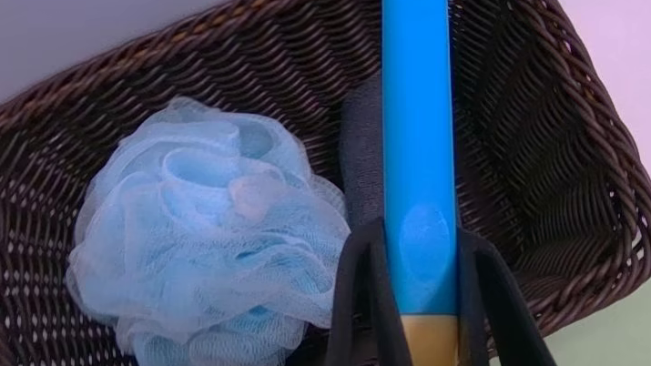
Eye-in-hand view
The range from the camera to the light-blue bath pouf is 9.5 inches.
The range from the camera to the rolled dark grey cloth is 12.1 inches.
The range from the camera to the blue handle is 4.5 inches.
